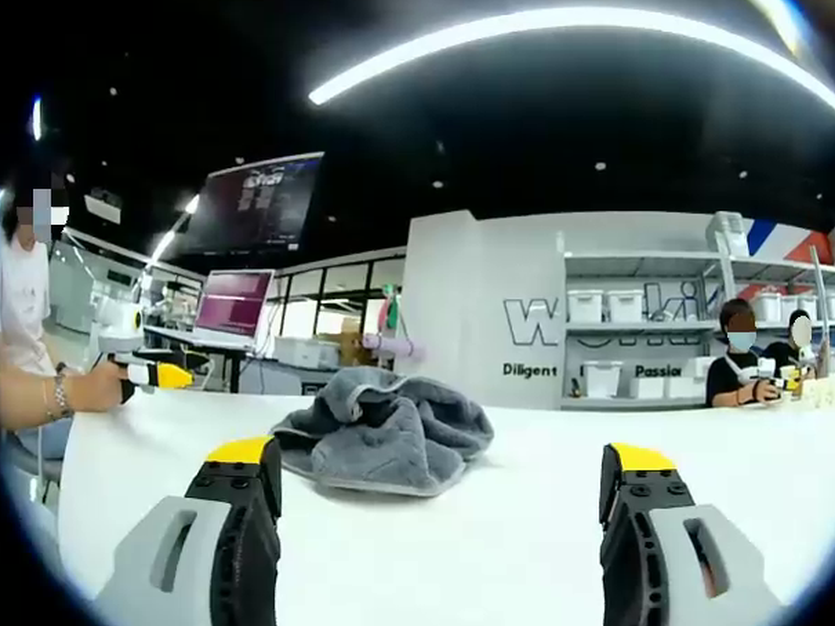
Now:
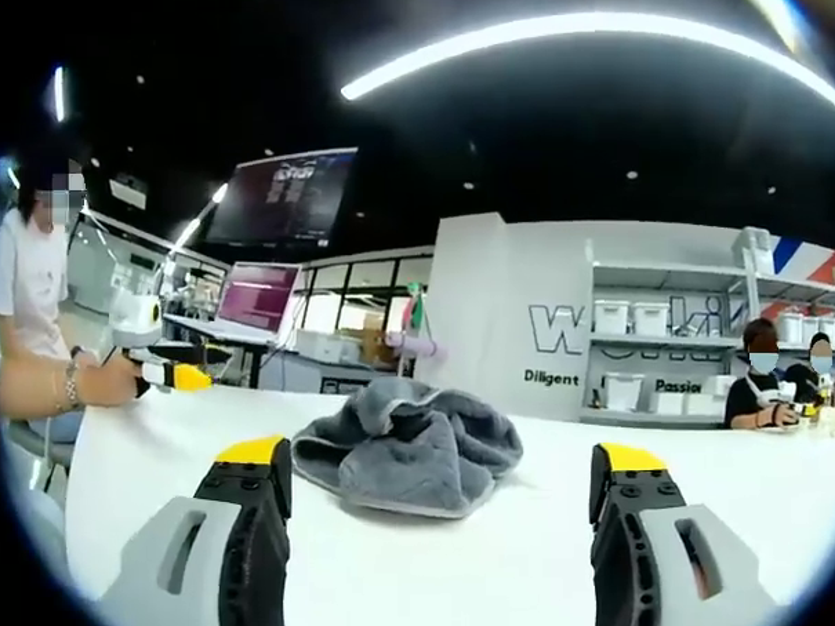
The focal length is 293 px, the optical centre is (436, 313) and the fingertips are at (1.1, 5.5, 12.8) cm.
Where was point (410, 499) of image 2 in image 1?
[377, 478]
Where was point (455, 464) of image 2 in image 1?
[421, 444]
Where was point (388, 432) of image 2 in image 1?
[358, 419]
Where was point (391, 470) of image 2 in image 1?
[360, 453]
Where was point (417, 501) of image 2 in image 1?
[383, 478]
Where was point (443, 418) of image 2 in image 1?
[409, 403]
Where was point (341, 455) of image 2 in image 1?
[314, 443]
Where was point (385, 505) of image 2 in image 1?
[354, 484]
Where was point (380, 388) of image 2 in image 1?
[346, 376]
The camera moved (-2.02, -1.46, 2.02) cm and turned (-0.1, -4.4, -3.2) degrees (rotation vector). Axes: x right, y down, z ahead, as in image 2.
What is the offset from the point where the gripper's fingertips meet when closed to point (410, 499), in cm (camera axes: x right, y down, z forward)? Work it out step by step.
In image 1: (377, 478)
Lens distortion: too large to triangulate
Depth by eye: about 21.8 cm
Right of the camera: about -2.2 cm
Down from the camera: about 16.3 cm
From the fingertips = (right, down, depth) - fingertips = (-2.2, 16.3, 21.8) - (1.1, 5.5, 12.8) = (-3.3, 10.8, 9.0) cm
Would the fingertips close on that exact spot? no
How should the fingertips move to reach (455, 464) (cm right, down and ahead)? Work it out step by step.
In image 1: (421, 444)
Lens distortion: too large to triangulate
Depth by eye: about 26.2 cm
Right of the camera: about 1.9 cm
Down from the camera: about 14.9 cm
From the fingertips = (right, down, depth) - fingertips = (1.9, 14.9, 26.2) - (1.1, 5.5, 12.8) = (0.8, 9.4, 13.4) cm
Would the fingertips close on that exact spot? no
